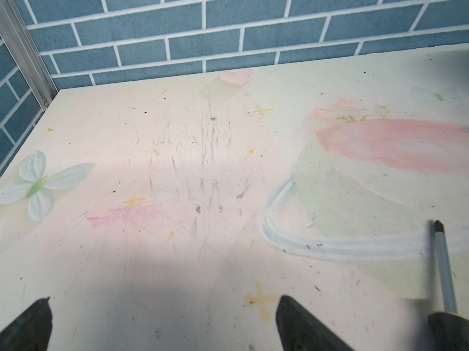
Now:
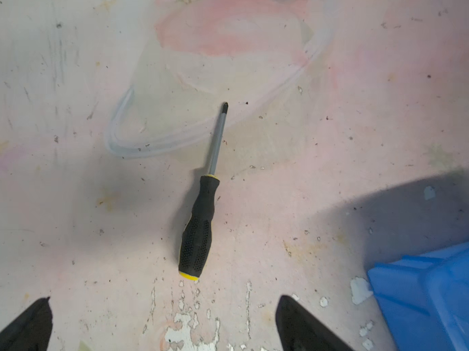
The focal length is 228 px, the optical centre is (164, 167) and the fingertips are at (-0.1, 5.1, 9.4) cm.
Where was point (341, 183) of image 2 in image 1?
out of view
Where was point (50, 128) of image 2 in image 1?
[193, 196]
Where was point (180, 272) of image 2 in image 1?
out of view
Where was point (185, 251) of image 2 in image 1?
out of view
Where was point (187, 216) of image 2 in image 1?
out of view
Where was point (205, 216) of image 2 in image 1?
out of view
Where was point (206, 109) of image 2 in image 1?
[404, 222]
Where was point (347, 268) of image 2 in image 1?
out of view
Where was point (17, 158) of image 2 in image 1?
[150, 217]
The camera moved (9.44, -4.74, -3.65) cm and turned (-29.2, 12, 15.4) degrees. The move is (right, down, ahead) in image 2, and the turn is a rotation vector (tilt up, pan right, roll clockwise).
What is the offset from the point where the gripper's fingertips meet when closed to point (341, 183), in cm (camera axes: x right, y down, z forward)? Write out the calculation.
Same point in image 1: out of view, so can't triangulate
Depth ≈ 20.6 cm
Right of the camera = (x - centre x) × depth / focal length = (341 - 164) × 20.6 / 228 = 16.0 cm
Down from the camera = (y - centre y) × depth / focal length = (183 - 167) × 20.6 / 228 = 1.4 cm
From the fingertips = (right, down, depth) - fingertips = (16.0, 1.4, 20.6) - (-0.1, 5.1, 9.4) = (16.1, -3.7, 11.2) cm
Between the fingers? no
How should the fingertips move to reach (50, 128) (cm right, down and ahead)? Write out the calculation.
Same point in image 1: (193, 196)
Lens distortion: small
Without the rotation = (193, 196) rotated by (29.2, -12, -15.4) degrees = (135, 73)
Shift in x = 135 - 50 = 85 px
Pixels from centre = 135 - 164 = -29 px
Depth = (focal length × move right - pixels from centre × move ahead) / shift = (228 × 9.44 - (-29) × (-3.65)) / 85 = (2152.32 - 105.85) / 85 = 2046.47 / 85 = 24.1 cm
Right of the camera ≈ -11.9 cm
Down from the camera ≈ -3.9 cm
From the fingertips = (right, down, depth) - fingertips = (-11.9, -3.9, 24.1) - (-0.1, 5.1, 9.4) = (-11.8, -9.0, 14.7) cm
Between the fingers? no
